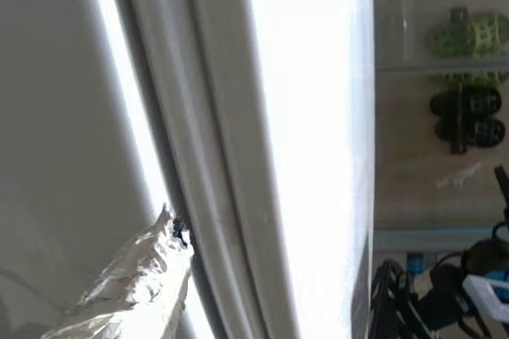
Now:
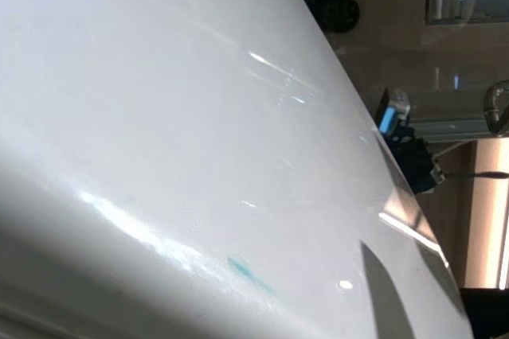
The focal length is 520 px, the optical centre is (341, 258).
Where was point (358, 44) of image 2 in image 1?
[502, 158]
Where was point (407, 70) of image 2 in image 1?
out of view
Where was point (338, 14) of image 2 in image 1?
[486, 132]
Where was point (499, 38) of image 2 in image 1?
out of view
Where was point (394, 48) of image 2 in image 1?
out of view
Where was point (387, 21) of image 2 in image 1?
out of view
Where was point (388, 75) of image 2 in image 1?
out of view
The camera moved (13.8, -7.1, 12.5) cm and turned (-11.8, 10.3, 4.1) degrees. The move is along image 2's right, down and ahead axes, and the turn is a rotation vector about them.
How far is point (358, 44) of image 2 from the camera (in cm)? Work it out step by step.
Same point in image 1: (502, 158)
Lens distortion: small
Without the rotation = (502, 158) rotated by (11.8, -10.3, -4.1) degrees = (399, 38)
Disparity in x = 399 − 358 = 41 px
Pixels from centre = 399 − 341 = 58 px
Depth = (focal length × move right − pixels from centre × move ahead) ÷ disparity = (520 × 13.8 − 58 × 12.5) ÷ 41 = (7176 − 725) ÷ 41 = 6451 ÷ 41 = 157.3 cm
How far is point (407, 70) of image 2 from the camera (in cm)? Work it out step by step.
Same point in image 1: out of view, so can't triangulate
Estimated depth ≈ 161.0 cm
